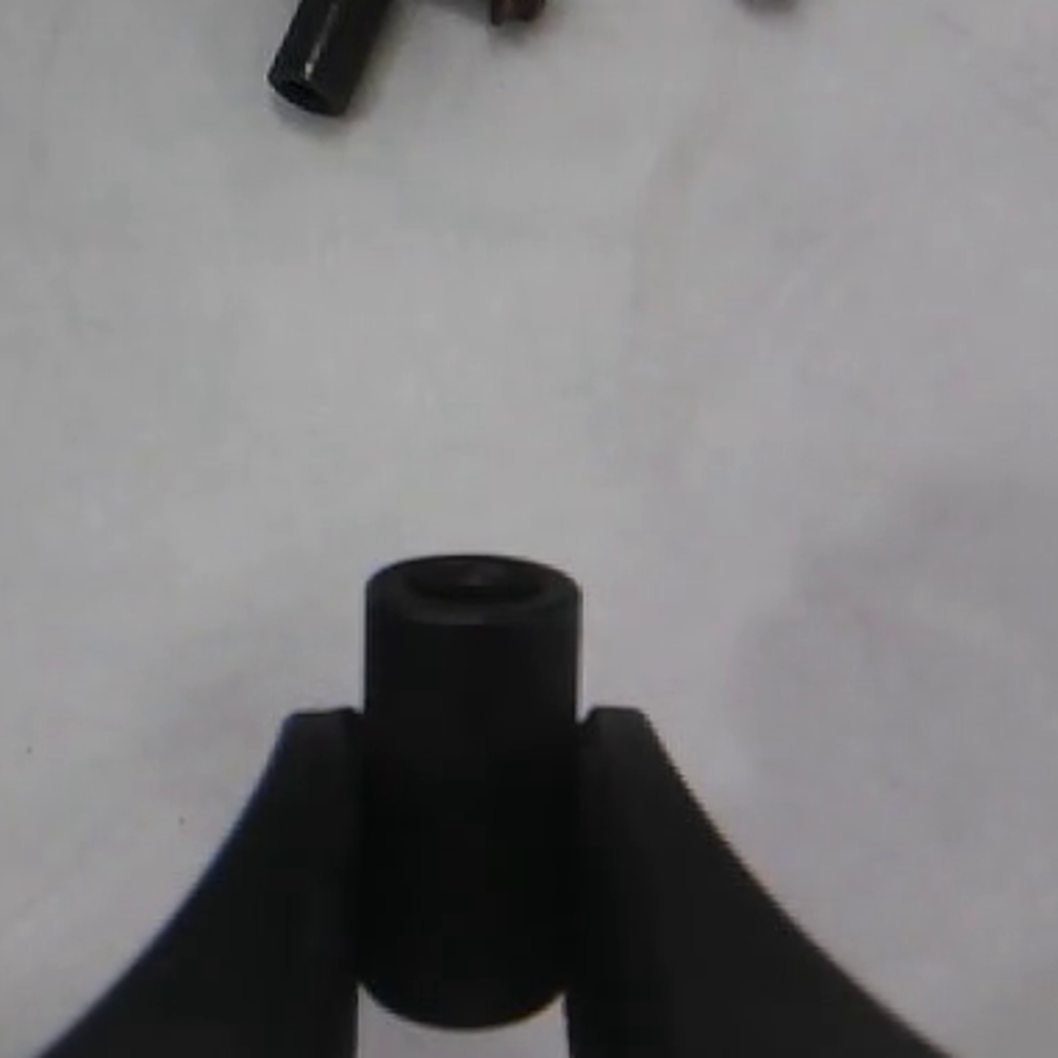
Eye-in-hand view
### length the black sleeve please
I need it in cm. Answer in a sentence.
That's around 3.7 centimetres.

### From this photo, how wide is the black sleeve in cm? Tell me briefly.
Around 1.7 centimetres, I'd say.

